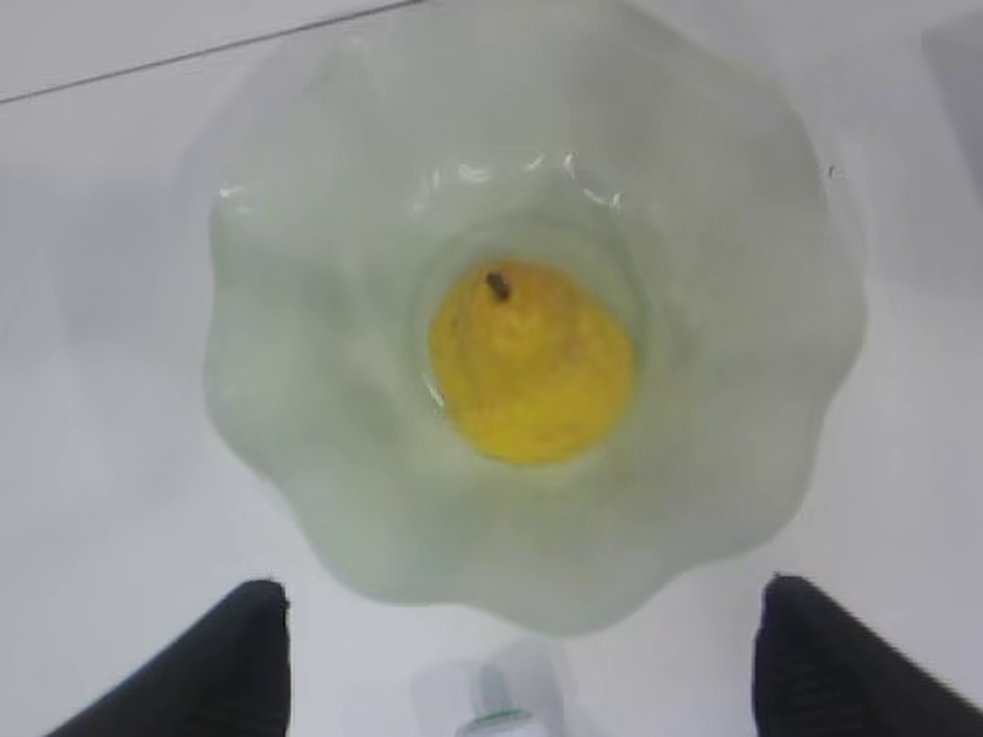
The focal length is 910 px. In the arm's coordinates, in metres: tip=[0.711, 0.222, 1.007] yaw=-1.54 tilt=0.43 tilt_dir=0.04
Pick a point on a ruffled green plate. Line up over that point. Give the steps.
Ruffled green plate: pixel (319, 454)
Going straight down, the gripper lands at: (515, 525)
Gap right in the picture ≈ -0.075 m
Gap up in the picture ≈ 0.026 m
Picture right, in the arm's axes = (cos(yaw), sin(yaw)) = (cos(-1.54), sin(-1.54)) = (0.031, -1.000)
Picture up, in the arm's axes = (-sin(yaw), cos(yaw)) = (1.000, 0.031)
Move = gap right · picture right + gap up · picture up = -0.075 · (0.031, -1.000) + 0.026 · (1.000, 0.031) = (0.024, 0.076) m
Target = tip + move = (0.711, 0.222) + (0.024, 0.076) = (0.735, 0.298) m
Distance to move = √(0.024² + 0.076²) = 0.080 m
Lined up to begin with (within 0.02 m)? 0.080 ≥ 0.02, so no
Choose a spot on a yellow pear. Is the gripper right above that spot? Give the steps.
Yellow pear: pixel (532, 359)
Going straight down, the gripper lands at: (515, 525)
Gap right in the picture ≈ 0.005 m
Gap up in the picture ≈ 0.059 m
Picture right, in the arm's axes = (cos(yaw), sin(yaw)) = (cos(-1.54), sin(-1.54)) = (0.031, -1.000)
Picture up, in the arm's axes = (-sin(yaw), cos(yaw)) = (1.000, 0.031)
Move = gap right · picture right + gap up · picture up = 0.005 · (0.031, -1.000) + 0.059 · (1.000, 0.031) = (0.059, -0.003) m
Target = tip + move = (0.711, 0.222) + (0.059, -0.003) = (0.770, 0.219) m
Distance to move = √(0.059² + (-0.003)²) = 0.059 m
Lined up (within 0.02 m)? 0.059 ≥ 0.02, so no
